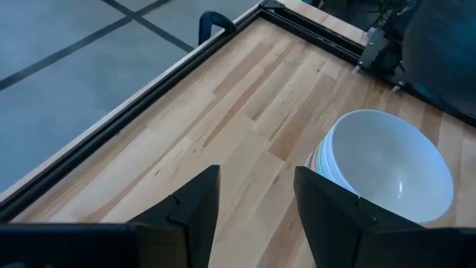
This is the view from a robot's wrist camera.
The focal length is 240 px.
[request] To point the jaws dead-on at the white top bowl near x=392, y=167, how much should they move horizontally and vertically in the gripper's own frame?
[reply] 20 cm right / 10 cm down
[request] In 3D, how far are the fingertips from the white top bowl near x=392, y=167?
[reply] 29 cm
